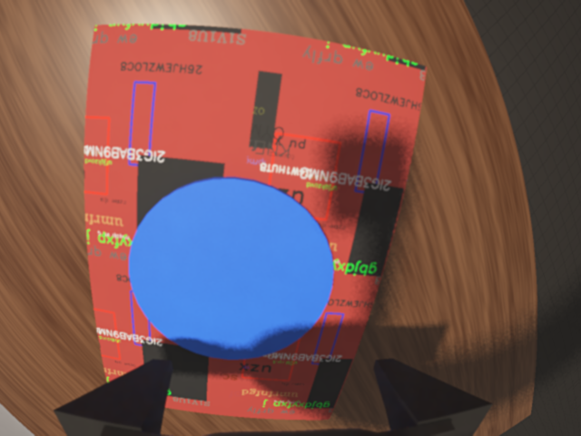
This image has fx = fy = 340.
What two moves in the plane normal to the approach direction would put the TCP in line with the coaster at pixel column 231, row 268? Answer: Adjust 18 mm to the left and 35 mm up.
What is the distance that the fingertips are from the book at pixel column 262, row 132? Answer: It's 95 mm.
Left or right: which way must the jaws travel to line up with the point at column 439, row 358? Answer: My answer: right.
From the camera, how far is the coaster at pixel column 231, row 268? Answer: Its depth is about 139 mm.
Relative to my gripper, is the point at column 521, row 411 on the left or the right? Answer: Looks like right.
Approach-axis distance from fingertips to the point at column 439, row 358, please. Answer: Approximately 37 mm.
